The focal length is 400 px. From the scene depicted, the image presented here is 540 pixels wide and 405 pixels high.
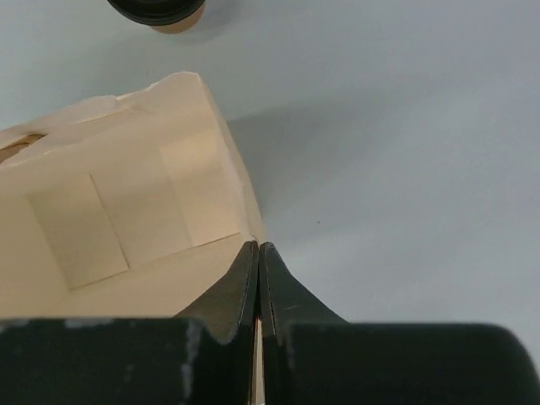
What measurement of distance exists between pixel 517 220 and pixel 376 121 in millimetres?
196

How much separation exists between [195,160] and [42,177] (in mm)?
146

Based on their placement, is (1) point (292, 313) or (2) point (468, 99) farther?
(2) point (468, 99)

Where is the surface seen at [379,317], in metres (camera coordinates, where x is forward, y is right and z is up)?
(0.440, 0.121, -0.128)

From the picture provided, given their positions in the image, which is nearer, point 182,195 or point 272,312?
point 272,312

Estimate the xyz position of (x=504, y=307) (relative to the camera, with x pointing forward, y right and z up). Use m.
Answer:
(0.453, 0.268, -0.121)

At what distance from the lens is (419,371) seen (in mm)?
32

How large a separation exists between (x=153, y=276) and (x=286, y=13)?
0.291 metres

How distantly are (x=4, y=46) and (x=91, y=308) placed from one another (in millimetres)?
261

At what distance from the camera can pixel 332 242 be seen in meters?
0.420

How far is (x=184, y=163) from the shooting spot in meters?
0.390

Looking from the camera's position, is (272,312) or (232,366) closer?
(232,366)

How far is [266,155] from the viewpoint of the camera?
1.306ft

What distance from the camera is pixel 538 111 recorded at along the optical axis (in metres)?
0.417

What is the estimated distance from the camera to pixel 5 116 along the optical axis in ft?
1.209

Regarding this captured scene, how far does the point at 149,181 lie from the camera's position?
1.281 ft

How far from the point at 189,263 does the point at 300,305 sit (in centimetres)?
32.9

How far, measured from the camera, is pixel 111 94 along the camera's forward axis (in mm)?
374

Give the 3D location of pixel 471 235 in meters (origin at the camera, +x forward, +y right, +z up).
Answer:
(0.433, 0.220, -0.036)

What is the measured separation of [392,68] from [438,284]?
0.239m

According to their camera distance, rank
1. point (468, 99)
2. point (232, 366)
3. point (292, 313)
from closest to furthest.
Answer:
1. point (232, 366)
2. point (292, 313)
3. point (468, 99)

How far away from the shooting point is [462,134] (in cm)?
41.3

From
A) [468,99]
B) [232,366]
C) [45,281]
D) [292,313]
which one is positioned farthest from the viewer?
[468,99]
